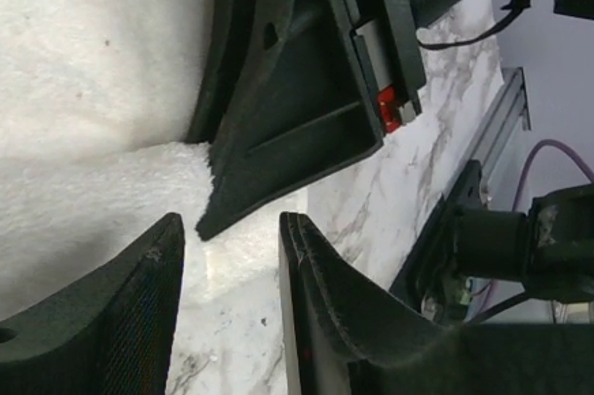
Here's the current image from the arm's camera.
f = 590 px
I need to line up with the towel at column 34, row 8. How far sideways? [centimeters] Left: 6cm.
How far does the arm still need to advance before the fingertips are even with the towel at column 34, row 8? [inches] Approximately 3in.
